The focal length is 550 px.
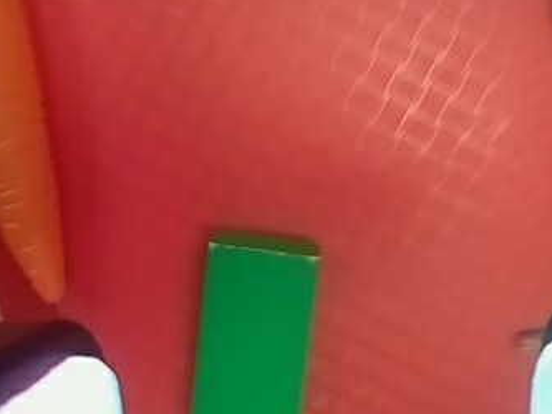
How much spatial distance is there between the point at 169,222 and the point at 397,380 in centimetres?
8.1

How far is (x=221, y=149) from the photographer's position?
0.511 ft

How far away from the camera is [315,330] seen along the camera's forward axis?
163 millimetres

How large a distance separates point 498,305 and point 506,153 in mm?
45

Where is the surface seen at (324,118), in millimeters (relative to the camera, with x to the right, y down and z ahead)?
(13, -25, 154)

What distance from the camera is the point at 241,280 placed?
0.489 feet

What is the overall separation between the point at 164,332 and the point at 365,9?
11.0 cm

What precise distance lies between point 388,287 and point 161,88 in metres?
0.087

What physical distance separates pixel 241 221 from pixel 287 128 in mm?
30

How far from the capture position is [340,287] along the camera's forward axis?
6.32 inches

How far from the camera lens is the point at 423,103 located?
15.2cm

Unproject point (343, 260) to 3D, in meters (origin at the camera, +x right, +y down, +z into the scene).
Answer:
(0.020, 0.016, 0.159)

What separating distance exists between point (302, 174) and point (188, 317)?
2.10 inches

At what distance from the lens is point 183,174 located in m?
0.157

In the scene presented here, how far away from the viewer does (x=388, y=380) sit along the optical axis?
0.164 meters

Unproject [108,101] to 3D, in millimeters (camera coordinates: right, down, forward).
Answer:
(-48, -30, 155)

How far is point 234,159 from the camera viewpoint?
15.6cm

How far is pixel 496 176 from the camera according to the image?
0.154 meters
